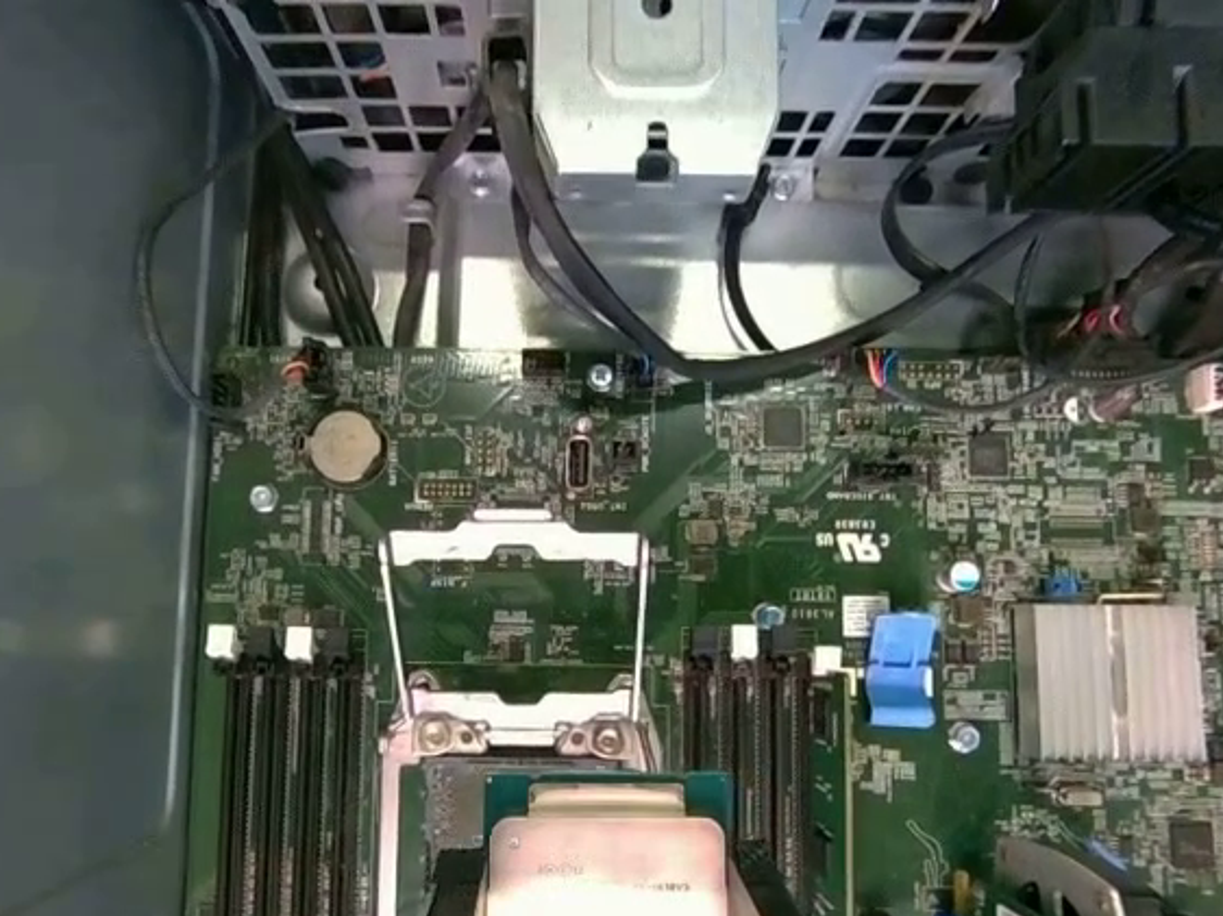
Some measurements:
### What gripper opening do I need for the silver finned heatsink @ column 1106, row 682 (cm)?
roughly 4.5cm

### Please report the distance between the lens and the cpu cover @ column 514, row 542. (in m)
roughly 0.240m

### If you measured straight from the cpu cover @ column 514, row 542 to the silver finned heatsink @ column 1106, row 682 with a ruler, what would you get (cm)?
roughly 16.1cm

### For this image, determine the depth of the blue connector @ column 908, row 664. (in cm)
roughly 23.3cm

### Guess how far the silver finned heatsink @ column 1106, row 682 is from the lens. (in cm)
roughly 22.5cm

